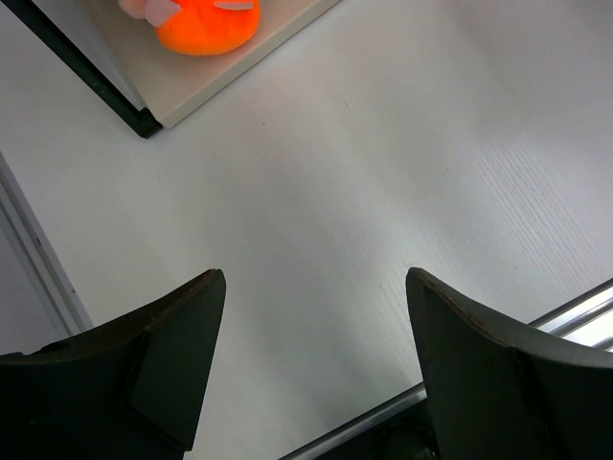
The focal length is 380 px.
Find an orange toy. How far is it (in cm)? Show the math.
Location: (209, 26)
Endpoints: (157, 27), (256, 27)
Apparent span = 256 - 157 = 99 px
Actual span: about 8.2 cm
Distance = focal length * actual span / apparent span = 380 * 8.2 / 99 = 31.5 cm
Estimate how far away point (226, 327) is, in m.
0.38
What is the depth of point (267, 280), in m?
0.38
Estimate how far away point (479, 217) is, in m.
0.35
